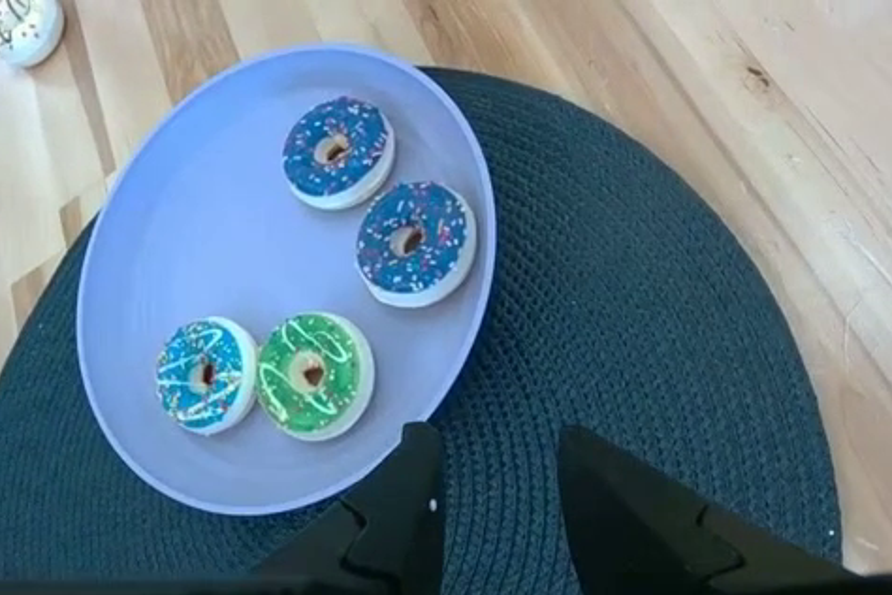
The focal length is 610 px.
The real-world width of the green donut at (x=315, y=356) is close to 1.8 in.
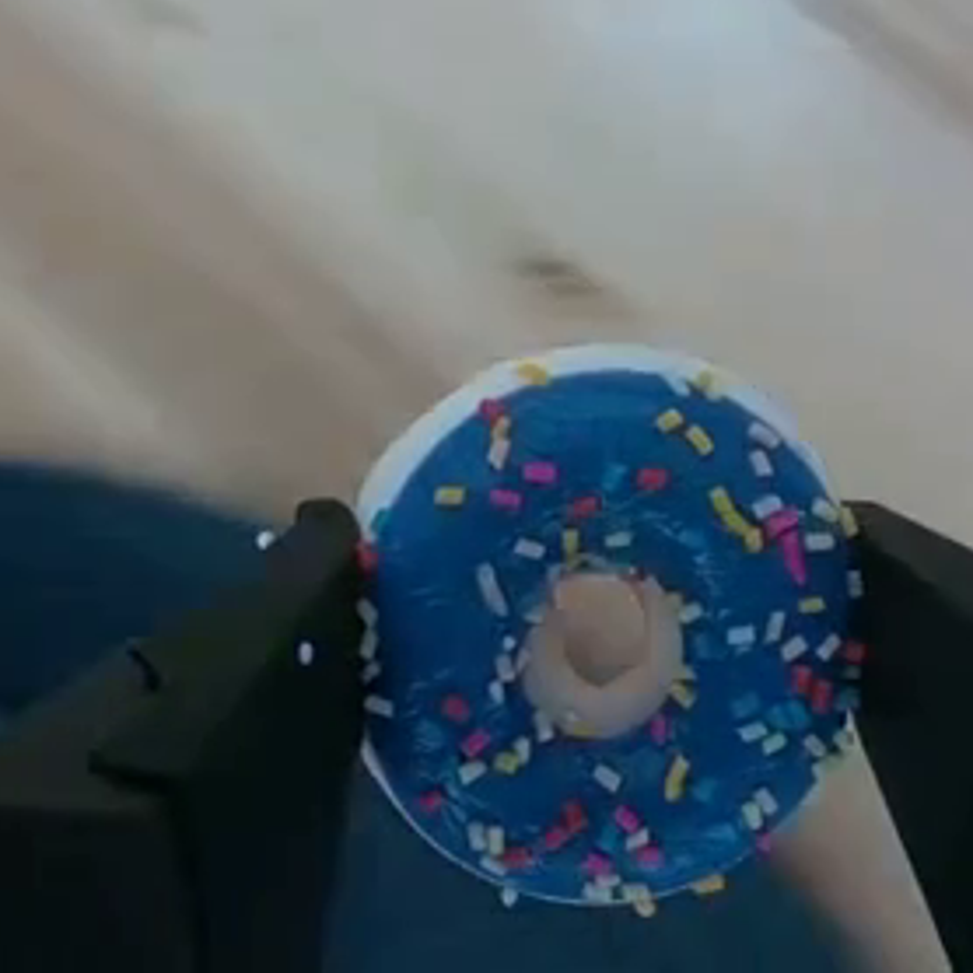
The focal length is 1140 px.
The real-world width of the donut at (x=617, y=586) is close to 1.5 in.
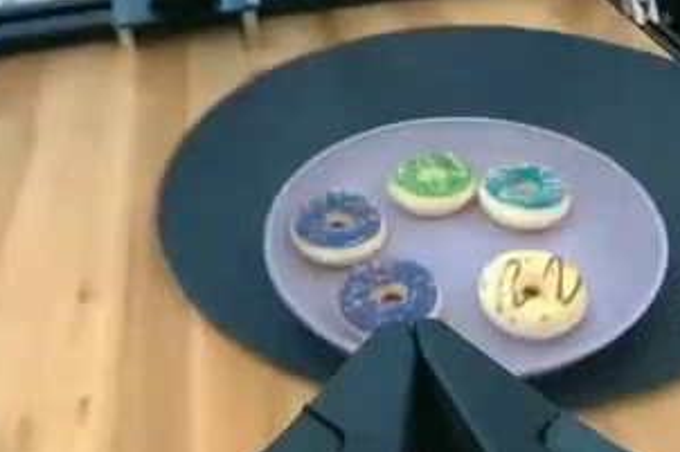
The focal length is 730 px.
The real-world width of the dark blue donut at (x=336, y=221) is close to 1.8 in.
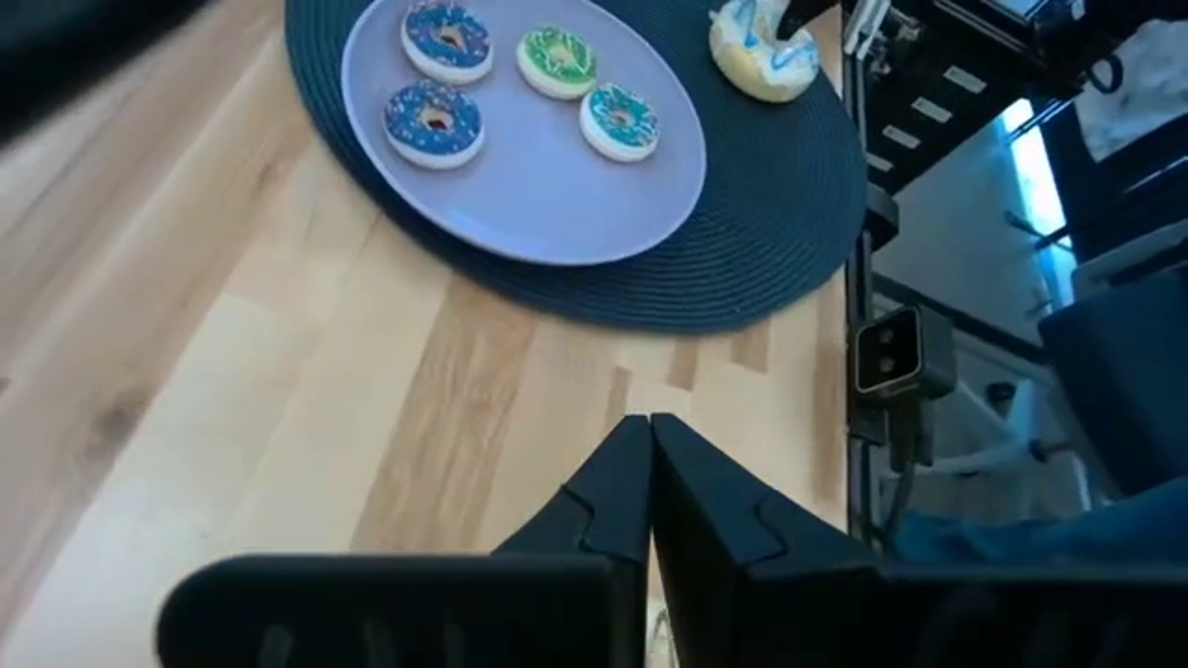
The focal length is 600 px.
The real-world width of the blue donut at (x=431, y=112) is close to 1.8 in.
